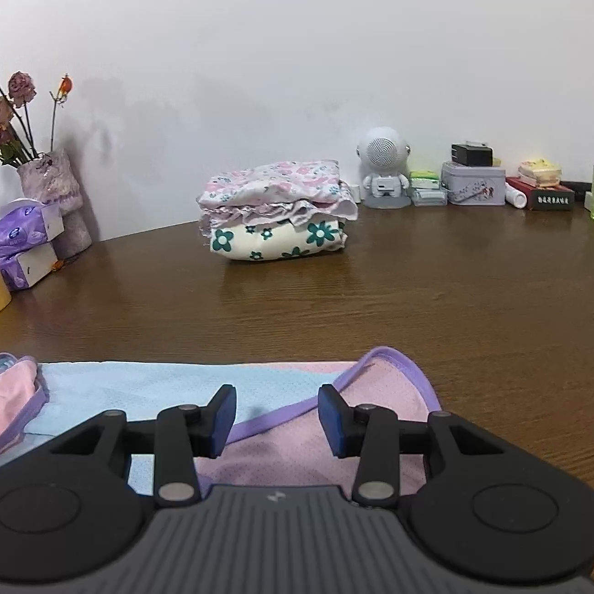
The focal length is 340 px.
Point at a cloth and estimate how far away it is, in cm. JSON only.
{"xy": [283, 240], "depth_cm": 33.5}
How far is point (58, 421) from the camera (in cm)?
18.6
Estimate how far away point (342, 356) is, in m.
0.219
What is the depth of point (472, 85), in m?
0.451
